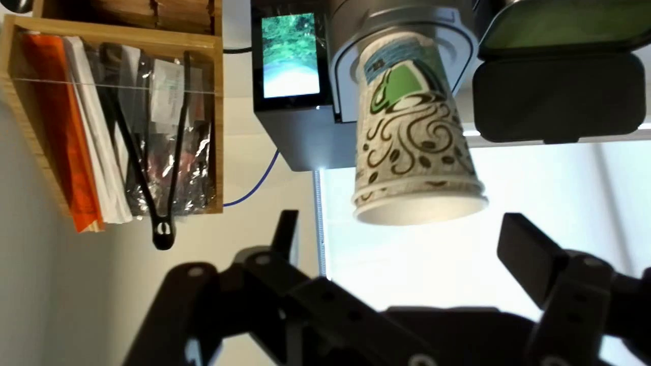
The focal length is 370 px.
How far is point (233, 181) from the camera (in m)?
1.001
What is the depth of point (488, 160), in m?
1.142
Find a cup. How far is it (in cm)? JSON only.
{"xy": [419, 187], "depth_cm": 21.5}
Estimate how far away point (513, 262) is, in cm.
14.7
